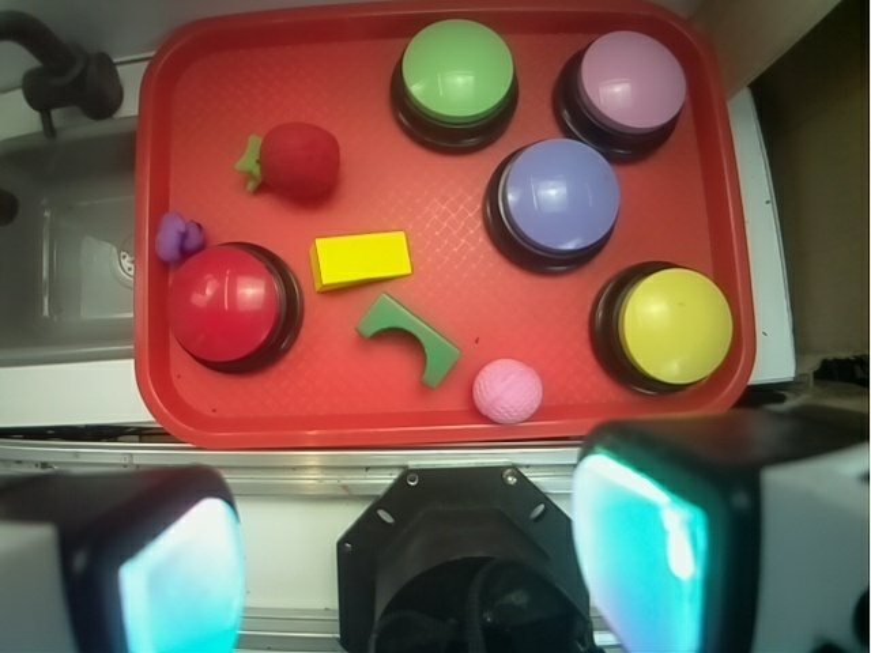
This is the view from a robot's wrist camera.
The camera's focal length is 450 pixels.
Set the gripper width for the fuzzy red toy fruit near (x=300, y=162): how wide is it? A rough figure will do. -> The physical width of the fuzzy red toy fruit near (x=300, y=162) comes out to 4 cm.
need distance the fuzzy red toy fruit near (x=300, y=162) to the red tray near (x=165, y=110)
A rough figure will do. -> distance from the fuzzy red toy fruit near (x=300, y=162) to the red tray near (x=165, y=110) is roughly 12 cm
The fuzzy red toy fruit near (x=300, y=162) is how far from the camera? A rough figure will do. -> The estimated depth of the fuzzy red toy fruit near (x=300, y=162) from the camera is 28 cm.
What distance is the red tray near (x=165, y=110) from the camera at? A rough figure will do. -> Looking through the camera, the red tray near (x=165, y=110) is about 31 cm away.
